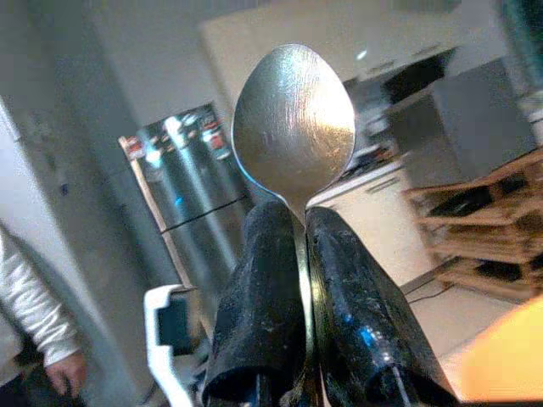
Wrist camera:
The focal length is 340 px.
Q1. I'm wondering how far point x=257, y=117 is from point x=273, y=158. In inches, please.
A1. 0.6 inches

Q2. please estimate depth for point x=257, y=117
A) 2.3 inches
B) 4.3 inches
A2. B) 4.3 inches

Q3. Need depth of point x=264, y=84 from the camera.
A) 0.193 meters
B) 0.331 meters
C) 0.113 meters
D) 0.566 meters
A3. C) 0.113 meters

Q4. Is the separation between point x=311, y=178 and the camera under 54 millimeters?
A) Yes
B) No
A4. B) No

